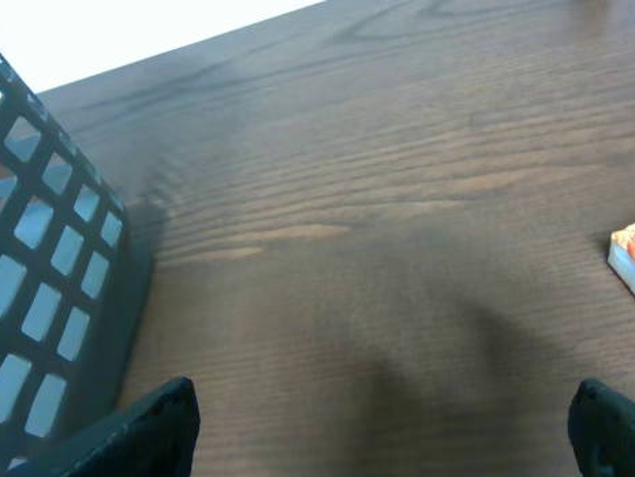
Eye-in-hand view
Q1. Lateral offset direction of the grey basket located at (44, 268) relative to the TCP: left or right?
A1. left

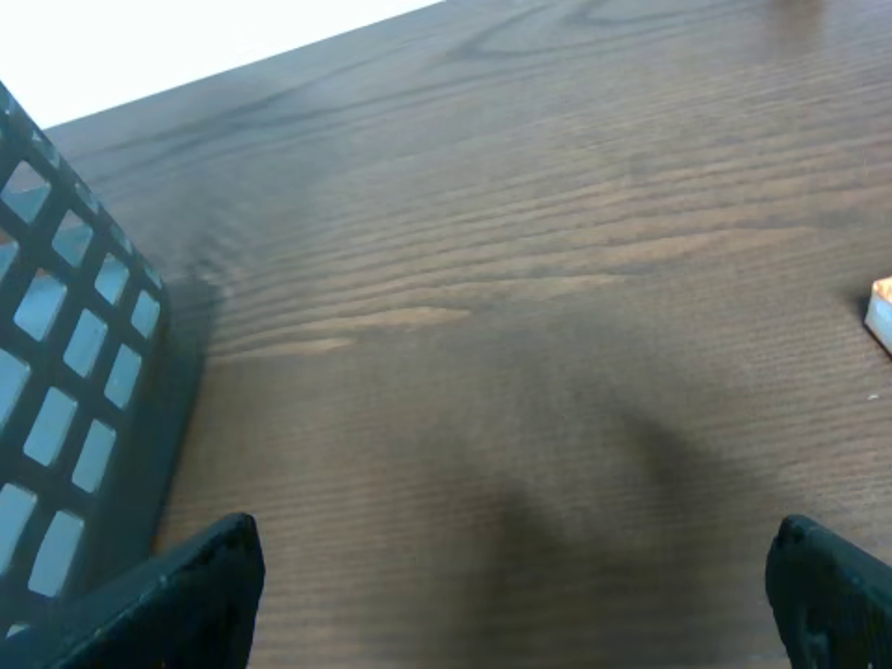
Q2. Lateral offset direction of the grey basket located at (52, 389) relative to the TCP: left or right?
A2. left

